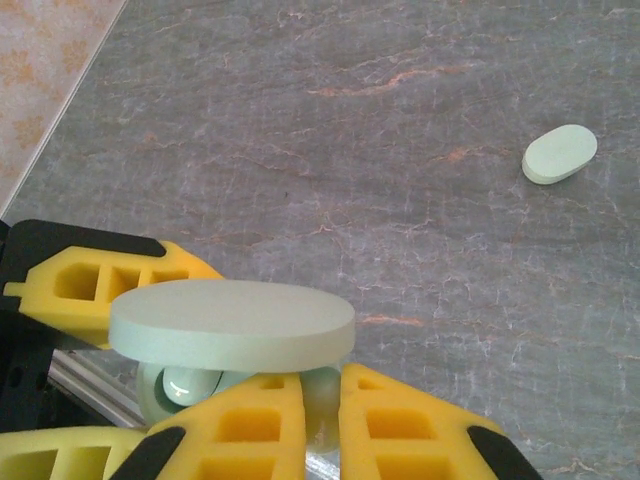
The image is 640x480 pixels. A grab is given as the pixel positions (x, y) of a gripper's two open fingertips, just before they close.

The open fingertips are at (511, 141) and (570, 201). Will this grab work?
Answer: Yes

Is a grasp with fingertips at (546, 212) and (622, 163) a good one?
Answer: No

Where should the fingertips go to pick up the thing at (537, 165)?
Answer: [[533, 135], [577, 187]]

